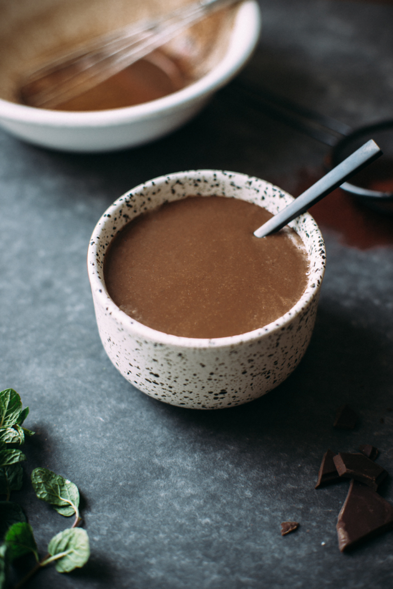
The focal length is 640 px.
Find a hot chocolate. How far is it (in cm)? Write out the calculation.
Location: (205, 268)
Endpoints: (106, 266), (307, 268)
Span in the image = sqrt((307 - 106)^2 + (268 - 266)^2) = 201 px
Actual span ≈ 8.7 cm
Distance from the camera = focal length * actual span / span in the image = 640 * 8.7 / 201 = 27.7 cm
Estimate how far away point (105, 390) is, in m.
0.301
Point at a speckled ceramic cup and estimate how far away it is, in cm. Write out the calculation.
Location: (204, 357)
Endpoints: (182, 173), (219, 408)
Span in the image = sqrt((219 - 182)^2 + (408 - 173)^2) = 238 px
Actual span ≈ 9.7 cm
Distance from the camera = focal length * actual span / span in the image = 640 * 9.7 / 238 = 26.1 cm
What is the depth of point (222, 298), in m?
0.267
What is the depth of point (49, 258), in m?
0.356
